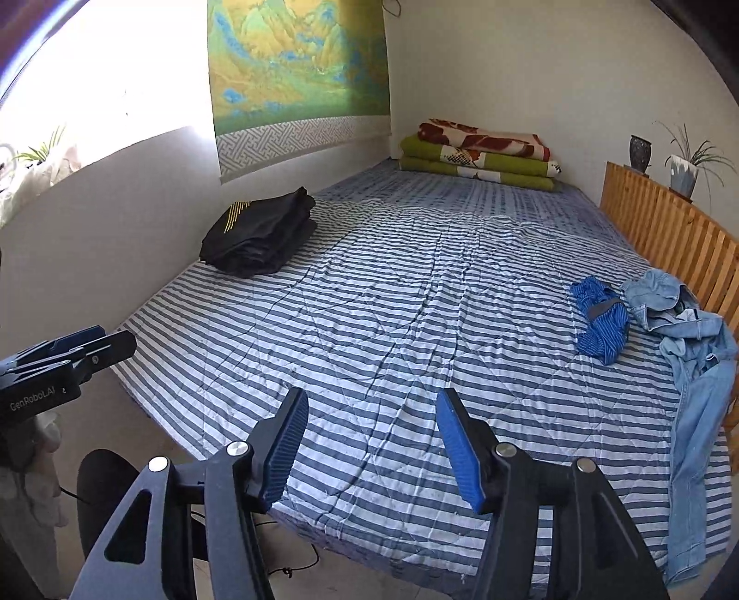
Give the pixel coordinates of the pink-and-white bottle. not in view
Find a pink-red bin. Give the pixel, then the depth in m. pink-red bin not visible
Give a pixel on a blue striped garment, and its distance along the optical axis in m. column 601, row 319, 0.36 meters
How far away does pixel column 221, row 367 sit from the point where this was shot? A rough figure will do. 0.41 meters
